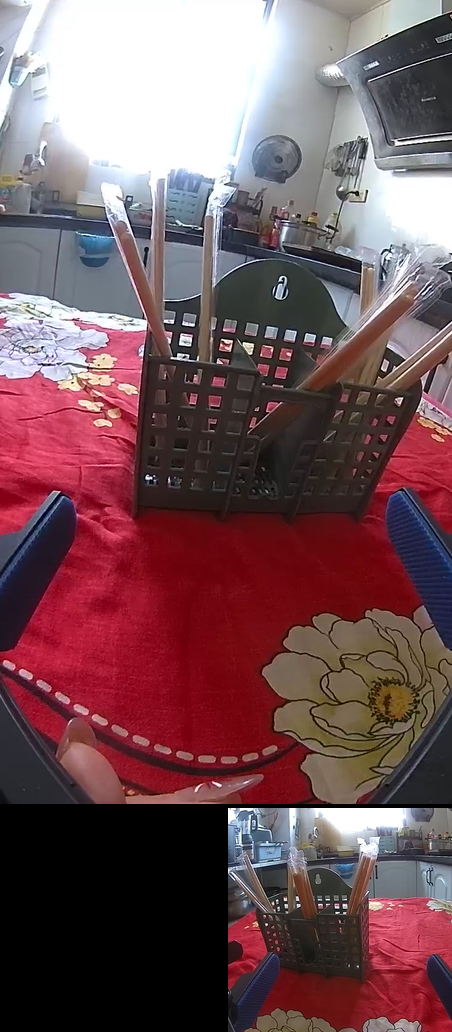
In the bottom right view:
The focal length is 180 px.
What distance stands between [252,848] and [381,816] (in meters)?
1.60

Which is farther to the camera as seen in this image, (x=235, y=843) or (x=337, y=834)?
(x=337, y=834)

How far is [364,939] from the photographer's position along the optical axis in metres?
0.27

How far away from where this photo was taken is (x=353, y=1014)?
0.655ft

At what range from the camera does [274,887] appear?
172.8 cm

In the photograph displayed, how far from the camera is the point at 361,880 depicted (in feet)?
0.65

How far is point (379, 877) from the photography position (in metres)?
1.62

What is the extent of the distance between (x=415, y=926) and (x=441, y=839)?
1302 millimetres

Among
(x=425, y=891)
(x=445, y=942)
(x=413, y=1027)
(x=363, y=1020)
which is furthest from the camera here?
(x=425, y=891)

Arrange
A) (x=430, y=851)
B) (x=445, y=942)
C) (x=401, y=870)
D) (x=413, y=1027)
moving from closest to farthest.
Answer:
(x=413, y=1027) < (x=445, y=942) < (x=430, y=851) < (x=401, y=870)

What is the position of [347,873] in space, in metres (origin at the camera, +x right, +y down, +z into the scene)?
(0.070, -0.417, 1.610)

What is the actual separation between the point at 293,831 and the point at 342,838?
1.997ft

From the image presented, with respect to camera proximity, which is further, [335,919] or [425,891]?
[425,891]

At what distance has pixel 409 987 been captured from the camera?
0.727ft

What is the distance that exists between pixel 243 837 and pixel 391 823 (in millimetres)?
1690

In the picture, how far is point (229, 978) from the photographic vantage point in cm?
27.2

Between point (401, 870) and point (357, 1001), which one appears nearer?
point (357, 1001)

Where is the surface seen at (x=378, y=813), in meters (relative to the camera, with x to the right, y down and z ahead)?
(0.466, -1.322, 1.955)

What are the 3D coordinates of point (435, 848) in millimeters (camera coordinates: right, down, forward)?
(819, -611, 1342)

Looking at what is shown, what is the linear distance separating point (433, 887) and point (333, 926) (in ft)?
3.59

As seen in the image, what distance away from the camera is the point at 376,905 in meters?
0.56

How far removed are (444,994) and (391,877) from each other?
1.63m

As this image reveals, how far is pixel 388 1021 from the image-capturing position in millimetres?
180
